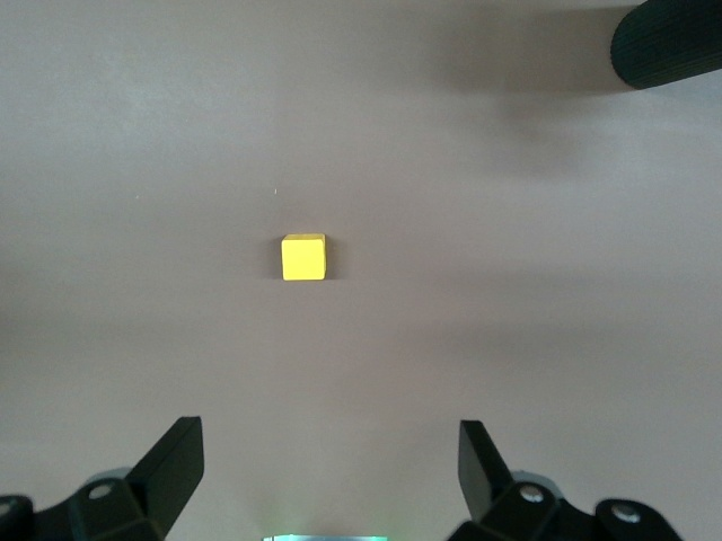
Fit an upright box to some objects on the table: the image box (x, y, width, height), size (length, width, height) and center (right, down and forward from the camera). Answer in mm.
yellow cube: [282, 233, 44, 48], [51, 51, 47], [-68, -18, 544] mm

